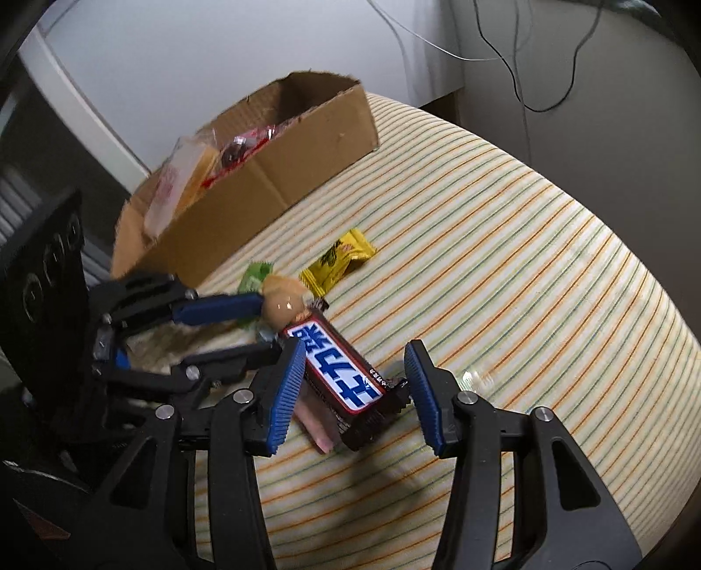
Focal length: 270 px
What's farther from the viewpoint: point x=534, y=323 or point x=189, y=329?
Point x=189, y=329.
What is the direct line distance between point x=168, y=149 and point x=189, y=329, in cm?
28.5 cm.
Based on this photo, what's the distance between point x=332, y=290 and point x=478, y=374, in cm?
9.5 cm.
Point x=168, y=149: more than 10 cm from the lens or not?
Yes.
